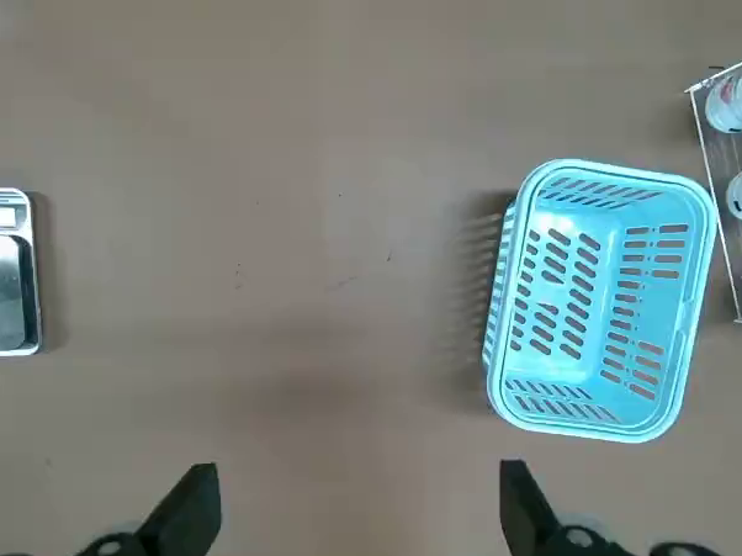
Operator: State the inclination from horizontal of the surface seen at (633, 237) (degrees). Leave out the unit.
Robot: 85
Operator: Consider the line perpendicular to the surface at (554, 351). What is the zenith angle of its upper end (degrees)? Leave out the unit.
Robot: 1
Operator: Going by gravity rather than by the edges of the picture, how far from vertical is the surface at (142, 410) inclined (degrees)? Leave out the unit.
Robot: 90
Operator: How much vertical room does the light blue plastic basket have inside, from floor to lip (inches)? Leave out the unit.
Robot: 6
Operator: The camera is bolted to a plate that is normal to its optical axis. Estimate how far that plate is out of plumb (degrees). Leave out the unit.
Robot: 88
